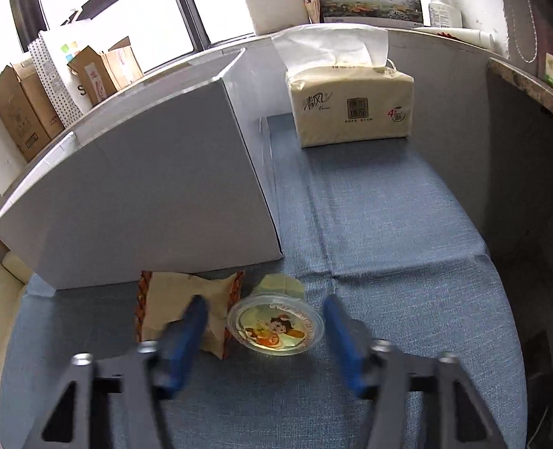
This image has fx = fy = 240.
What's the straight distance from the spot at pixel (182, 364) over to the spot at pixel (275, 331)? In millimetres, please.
51 mm
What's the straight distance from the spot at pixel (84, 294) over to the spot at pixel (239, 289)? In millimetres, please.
179 mm
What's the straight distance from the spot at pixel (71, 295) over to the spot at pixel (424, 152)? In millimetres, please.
419 mm
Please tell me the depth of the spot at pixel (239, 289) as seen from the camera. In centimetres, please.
14.0 cm
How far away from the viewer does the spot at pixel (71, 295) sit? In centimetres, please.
18.0 cm
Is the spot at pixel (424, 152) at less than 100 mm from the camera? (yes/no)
No
